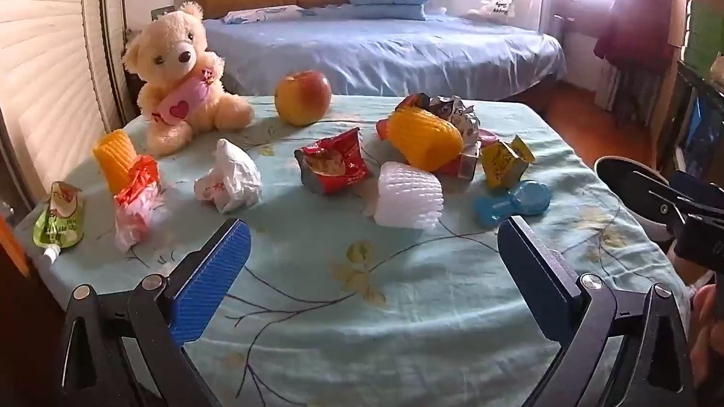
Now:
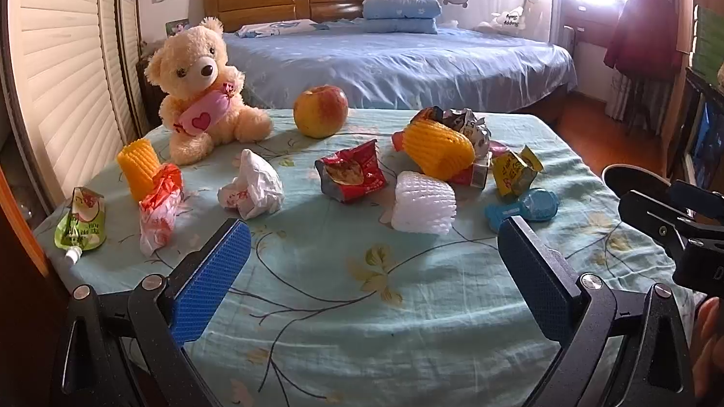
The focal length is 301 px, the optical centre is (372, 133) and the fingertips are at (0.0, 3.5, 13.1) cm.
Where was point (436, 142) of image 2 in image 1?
[423, 131]
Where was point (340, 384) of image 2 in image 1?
[321, 391]
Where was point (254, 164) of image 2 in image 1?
[229, 155]
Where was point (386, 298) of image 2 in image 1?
[368, 298]
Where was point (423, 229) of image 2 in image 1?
[408, 224]
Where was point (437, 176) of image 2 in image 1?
[423, 167]
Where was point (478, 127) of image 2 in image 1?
[467, 115]
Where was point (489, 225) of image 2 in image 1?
[478, 219]
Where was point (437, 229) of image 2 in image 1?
[423, 224]
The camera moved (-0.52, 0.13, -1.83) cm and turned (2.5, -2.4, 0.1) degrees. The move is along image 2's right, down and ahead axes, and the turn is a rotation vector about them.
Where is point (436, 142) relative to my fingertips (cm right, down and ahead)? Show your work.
Same point in image 1: (423, 131)
Lens distortion: small
With the camera's turn undone = (423, 131) rotated by (-2.5, 2.4, -0.1) degrees = (436, 144)
Disparity in y = 144 - 142 = 2 px, too small to triangulate
Depth ≈ 31.5 cm
Right of the camera ≈ 6.9 cm
Down from the camera ≈ 1.0 cm
Offset = (right, down, depth) - fingertips = (6.9, 1.0, 31.5) - (0.0, 3.5, 13.1) = (6.9, -2.5, 18.4) cm
Would closing now pinch that exact spot? no
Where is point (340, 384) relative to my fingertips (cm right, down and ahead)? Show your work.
Same point in image 1: (321, 391)
Lens distortion: too large to triangulate
Depth ≈ 14.4 cm
Right of the camera ≈ -2.1 cm
Down from the camera ≈ 16.4 cm
Offset = (right, down, depth) - fingertips = (-2.1, 16.4, 14.4) - (0.0, 3.5, 13.1) = (-2.1, 12.9, 1.3) cm
Would closing now pinch that exact spot? no
